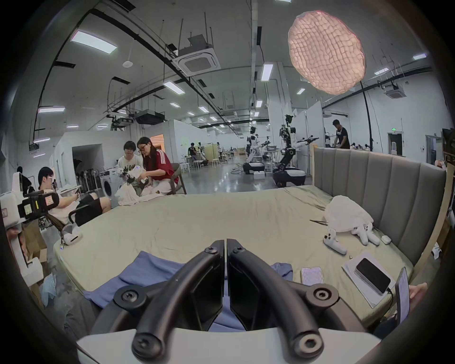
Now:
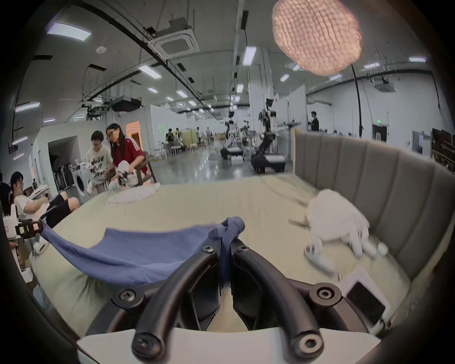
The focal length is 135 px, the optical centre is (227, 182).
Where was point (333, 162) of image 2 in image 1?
[345, 173]
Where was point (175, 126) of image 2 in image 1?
[197, 141]
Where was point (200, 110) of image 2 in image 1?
[221, 125]
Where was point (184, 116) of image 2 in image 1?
[205, 131]
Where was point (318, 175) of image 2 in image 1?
[333, 186]
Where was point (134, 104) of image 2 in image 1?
[158, 118]
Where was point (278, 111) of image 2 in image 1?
[297, 127]
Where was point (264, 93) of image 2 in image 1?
[282, 109]
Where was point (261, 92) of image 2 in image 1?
[279, 107]
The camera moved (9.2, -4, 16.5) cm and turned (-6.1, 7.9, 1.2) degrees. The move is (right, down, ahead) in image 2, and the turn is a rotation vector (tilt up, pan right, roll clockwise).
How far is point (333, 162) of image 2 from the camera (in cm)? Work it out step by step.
In image 1: (345, 173)
Lens distortion: too large to triangulate
Depth ≈ 55.3 cm
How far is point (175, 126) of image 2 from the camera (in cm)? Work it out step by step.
In image 1: (197, 141)
Lens distortion: too large to triangulate
Depth ≈ 704.0 cm
